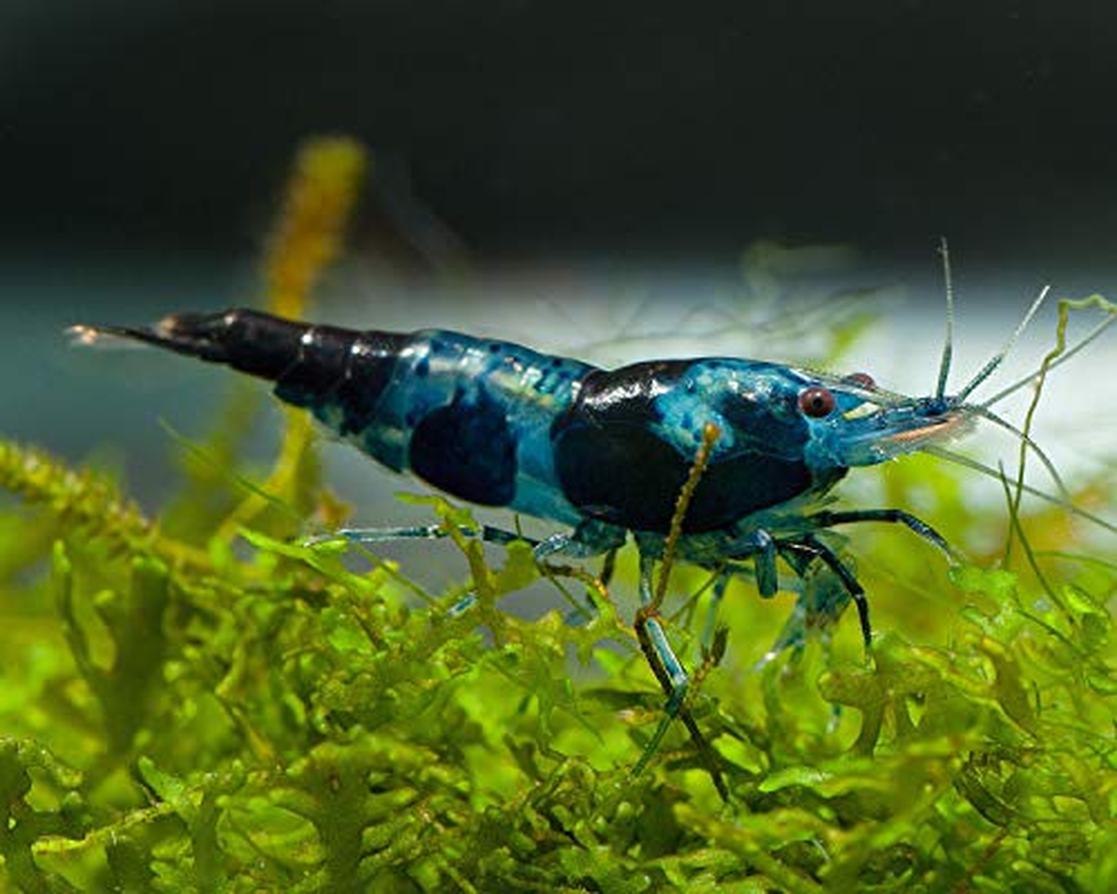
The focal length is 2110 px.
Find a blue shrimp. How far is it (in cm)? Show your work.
Location: (604, 448)
Edges: (81, 340), (1060, 501)
Span in the image = sqrt((1060 - 81)**2 + (501 - 340)**2) = 992 px
Actual span ~ 2.6 cm
Depth = focal length * actual span / span in the image = 2110 * 2.6 / 992 = 5.5 cm
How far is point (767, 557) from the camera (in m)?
0.054
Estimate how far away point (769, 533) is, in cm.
5.5
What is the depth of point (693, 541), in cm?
5.5
